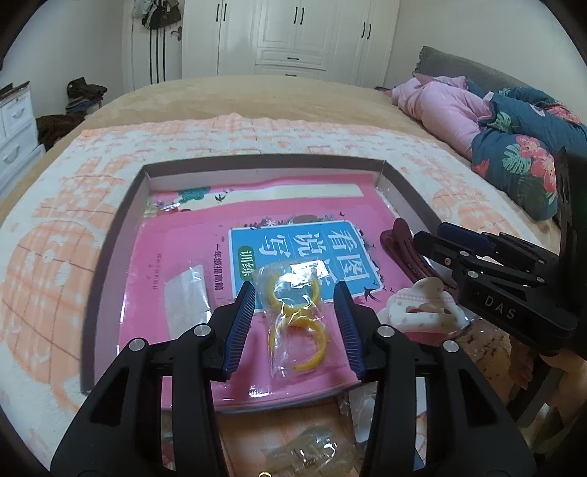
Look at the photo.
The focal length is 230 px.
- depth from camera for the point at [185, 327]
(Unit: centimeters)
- 12.1 centimeters, roughly.
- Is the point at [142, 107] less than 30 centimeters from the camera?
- no
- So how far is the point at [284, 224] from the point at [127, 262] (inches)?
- Roughly 5.9 inches.
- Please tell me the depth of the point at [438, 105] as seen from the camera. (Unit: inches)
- Roughly 23.1 inches from the viewpoint.
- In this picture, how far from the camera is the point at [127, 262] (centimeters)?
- The point at [127, 262] sits about 15.3 centimeters away.
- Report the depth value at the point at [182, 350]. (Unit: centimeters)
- The depth is 6.3 centimeters.
